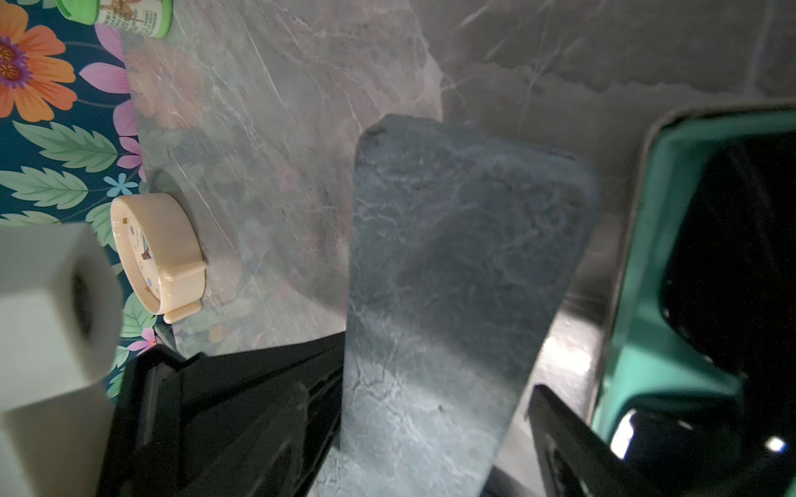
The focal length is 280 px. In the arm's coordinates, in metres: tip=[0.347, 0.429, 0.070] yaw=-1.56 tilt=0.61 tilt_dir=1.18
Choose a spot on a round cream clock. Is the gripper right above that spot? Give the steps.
Round cream clock: at (158, 254)
Going straight down, the gripper lands at: (407, 402)
Error right in the picture ≈ -0.294 m
Error up in the picture ≈ -0.002 m
Picture right, in the arm's axes = (cos(yaw), sin(yaw)) = (cos(-1.56), sin(-1.56)) = (0.011, -1.000)
Picture up, in the arm's axes = (-sin(yaw), cos(yaw)) = (1.000, 0.011)
Move = error right × picture right + error up × picture up = -0.294 × (0.011, -1.000) + (-0.002) × (1.000, 0.011) = (-0.005, 0.294) m
Target = tip + move = (0.347, 0.429) + (-0.005, 0.294) = (0.342, 0.723) m
Distance to move = √((-0.005)² + 0.294²) = 0.294 m
Lined up (within 0.02 m)? 0.294 ≥ 0.02, so no
